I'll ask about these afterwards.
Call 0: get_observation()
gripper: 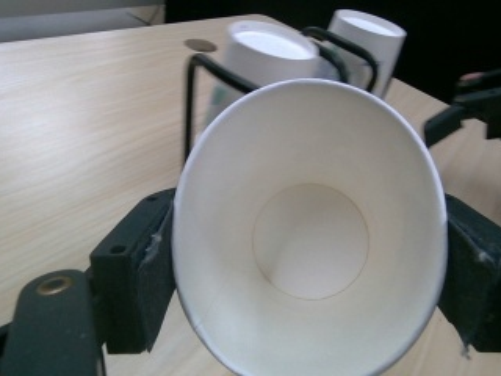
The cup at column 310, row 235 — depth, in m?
About 0.118 m
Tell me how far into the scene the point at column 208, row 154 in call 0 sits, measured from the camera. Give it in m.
About 0.090 m
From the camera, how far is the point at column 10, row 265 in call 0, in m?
About 0.205 m
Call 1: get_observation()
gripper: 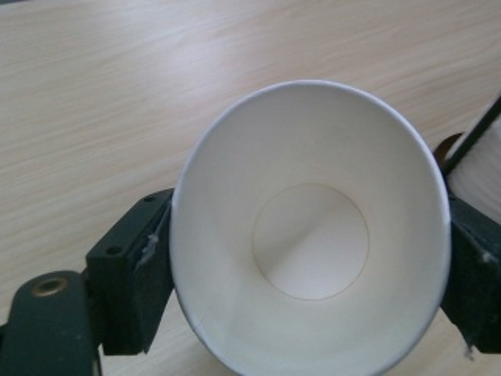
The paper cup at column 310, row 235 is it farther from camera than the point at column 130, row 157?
No
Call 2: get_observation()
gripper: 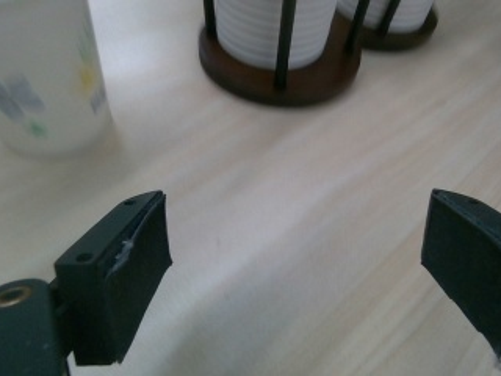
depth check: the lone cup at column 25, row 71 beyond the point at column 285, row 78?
No
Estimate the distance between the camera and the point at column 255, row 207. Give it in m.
About 0.161 m
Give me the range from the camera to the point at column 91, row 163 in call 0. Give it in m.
About 0.279 m
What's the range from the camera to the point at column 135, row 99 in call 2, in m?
About 0.195 m
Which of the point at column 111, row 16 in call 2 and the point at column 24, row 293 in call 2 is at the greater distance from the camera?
The point at column 111, row 16 in call 2
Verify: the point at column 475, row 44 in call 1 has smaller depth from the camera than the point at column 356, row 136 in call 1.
No
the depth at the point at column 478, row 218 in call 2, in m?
About 0.074 m
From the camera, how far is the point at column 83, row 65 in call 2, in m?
About 0.142 m
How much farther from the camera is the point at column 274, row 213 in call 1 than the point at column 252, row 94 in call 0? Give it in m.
0.033 m
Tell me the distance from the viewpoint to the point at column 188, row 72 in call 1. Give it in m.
About 0.264 m
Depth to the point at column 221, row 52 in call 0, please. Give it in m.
About 0.501 m
